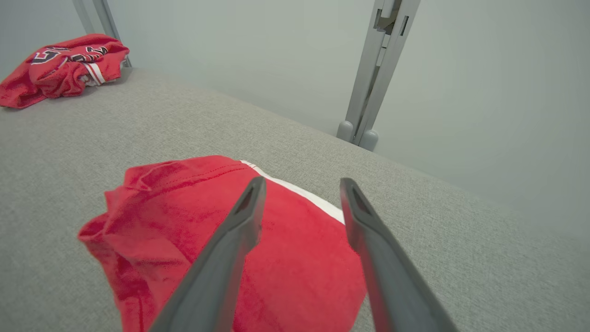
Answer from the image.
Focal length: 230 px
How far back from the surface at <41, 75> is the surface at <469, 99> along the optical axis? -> The distance from the camera to the surface at <469, 99> exceeds that to the surface at <41, 75> by 12.9 cm.
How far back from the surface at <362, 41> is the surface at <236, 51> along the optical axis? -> The distance from the camera to the surface at <236, 51> exceeds that to the surface at <362, 41> by 17.5 cm.
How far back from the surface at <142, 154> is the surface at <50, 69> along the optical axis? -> The distance from the camera to the surface at <50, 69> exceeds that to the surface at <142, 154> by 6.2 cm.
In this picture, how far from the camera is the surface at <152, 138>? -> From the lens, the surface at <152, 138> is about 29.4 cm away.
